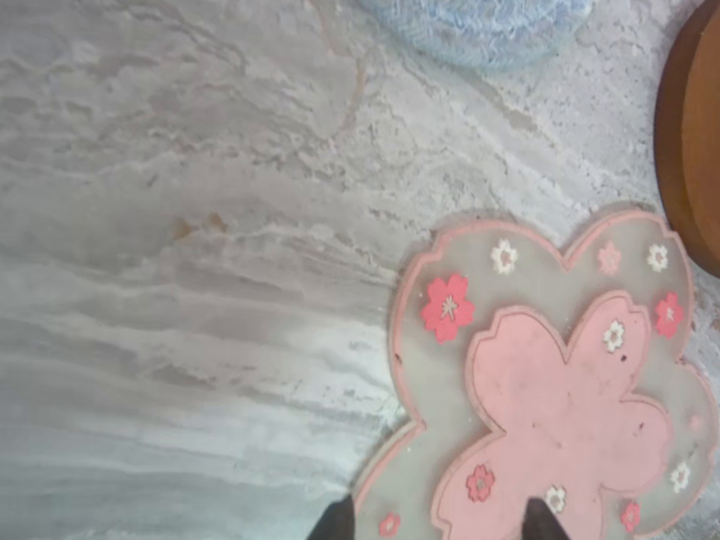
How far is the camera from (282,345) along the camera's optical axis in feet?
0.405

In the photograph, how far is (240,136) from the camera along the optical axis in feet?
0.381

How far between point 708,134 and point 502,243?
0.088 meters

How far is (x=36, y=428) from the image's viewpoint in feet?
0.371

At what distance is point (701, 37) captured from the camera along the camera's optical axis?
13.7 centimetres

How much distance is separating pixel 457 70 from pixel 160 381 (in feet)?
0.353

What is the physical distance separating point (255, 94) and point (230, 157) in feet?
0.051

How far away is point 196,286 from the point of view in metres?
0.117

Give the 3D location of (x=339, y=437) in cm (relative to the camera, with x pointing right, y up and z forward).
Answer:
(-0.5, -4.3, 13.0)

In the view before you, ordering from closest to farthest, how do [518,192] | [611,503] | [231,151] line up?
1. [231,151]
2. [518,192]
3. [611,503]

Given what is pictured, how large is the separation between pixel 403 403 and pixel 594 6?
127 millimetres

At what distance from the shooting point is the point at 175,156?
0.114 meters

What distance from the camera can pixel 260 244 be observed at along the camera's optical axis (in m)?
0.120

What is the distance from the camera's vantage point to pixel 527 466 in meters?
0.147

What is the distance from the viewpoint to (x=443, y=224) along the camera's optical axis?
0.131 meters

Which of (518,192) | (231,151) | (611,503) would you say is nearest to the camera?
(231,151)

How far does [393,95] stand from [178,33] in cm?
5.1

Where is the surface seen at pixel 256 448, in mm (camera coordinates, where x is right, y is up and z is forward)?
(-25, -43, 125)

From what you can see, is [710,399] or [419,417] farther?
[710,399]

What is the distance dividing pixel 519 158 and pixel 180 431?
115 millimetres

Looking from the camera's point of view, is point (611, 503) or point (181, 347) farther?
point (611, 503)

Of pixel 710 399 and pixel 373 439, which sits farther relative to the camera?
pixel 710 399

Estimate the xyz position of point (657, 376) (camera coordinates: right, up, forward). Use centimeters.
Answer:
(11.4, -3.8, 16.0)
